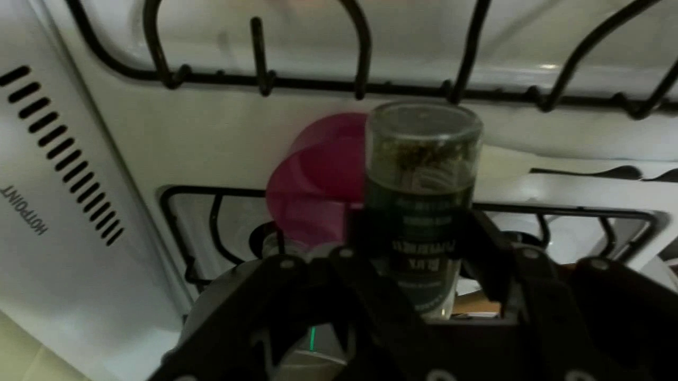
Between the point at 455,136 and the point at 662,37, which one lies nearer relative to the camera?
the point at 455,136

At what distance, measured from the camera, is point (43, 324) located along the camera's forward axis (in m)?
0.305

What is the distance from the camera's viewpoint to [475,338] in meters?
0.091

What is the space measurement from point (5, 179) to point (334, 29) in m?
0.222

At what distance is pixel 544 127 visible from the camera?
0.982 feet

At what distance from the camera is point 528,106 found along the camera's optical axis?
282mm

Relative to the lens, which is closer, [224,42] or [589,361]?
[589,361]

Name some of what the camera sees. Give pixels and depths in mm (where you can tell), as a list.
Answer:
- glass jar (424, 185)
- black grate (582, 213): 354 mm

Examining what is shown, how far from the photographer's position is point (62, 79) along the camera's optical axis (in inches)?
10.11

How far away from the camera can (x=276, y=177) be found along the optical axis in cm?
26.6

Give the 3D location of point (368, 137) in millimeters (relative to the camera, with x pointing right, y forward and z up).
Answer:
(10, 148, 21)

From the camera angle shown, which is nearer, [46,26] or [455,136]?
[455,136]

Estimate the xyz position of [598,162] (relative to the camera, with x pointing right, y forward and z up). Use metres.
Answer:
(0.208, 0.315, 0.024)

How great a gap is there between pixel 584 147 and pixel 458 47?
0.145 metres

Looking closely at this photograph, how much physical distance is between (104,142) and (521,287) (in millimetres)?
309

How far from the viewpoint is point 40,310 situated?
0.963 ft

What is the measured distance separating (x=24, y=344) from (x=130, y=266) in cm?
9.6

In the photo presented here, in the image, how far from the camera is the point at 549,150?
0.314m
